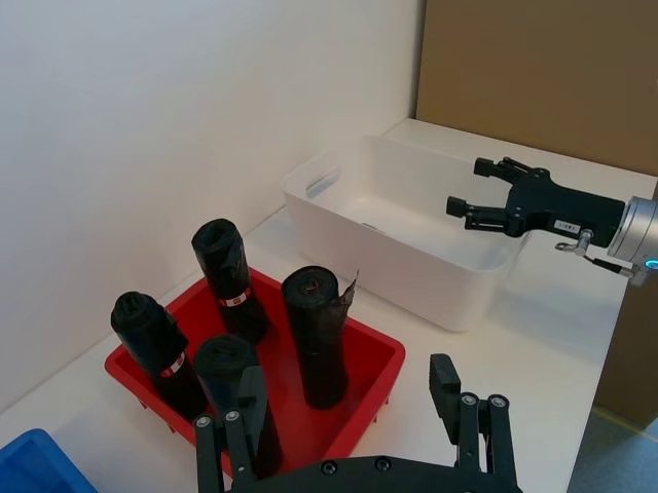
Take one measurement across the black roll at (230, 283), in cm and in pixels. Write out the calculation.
Actual size ≈ 3.9 cm
Opposite edges: (212, 291), (249, 276)
Size in the image = √((249 - 212)² + (291 - 276)²) = 40 px
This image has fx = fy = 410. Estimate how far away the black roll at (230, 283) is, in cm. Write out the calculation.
Depth = focal length × actual size / size in the image = 410 × 3.9 / 40 = 40.0 cm
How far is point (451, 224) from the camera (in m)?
0.61
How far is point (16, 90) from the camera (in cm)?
33.8
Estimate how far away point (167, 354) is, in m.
0.34
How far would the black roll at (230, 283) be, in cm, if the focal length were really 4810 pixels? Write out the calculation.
Depth = focal length × actual size / size in the image = 4810 × 3.9 / 40 = 469.0 cm
